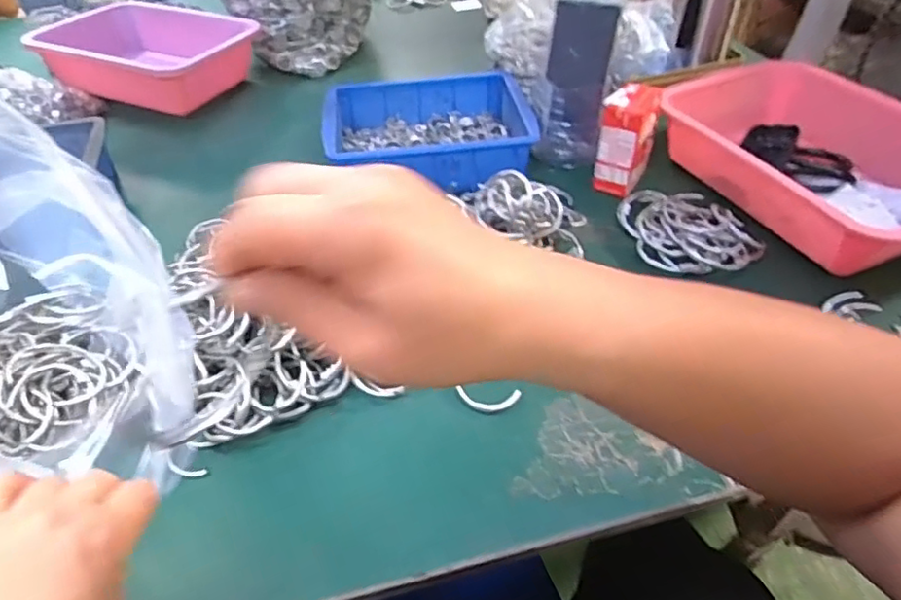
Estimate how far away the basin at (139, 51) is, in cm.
92.1
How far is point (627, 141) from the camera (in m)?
0.642
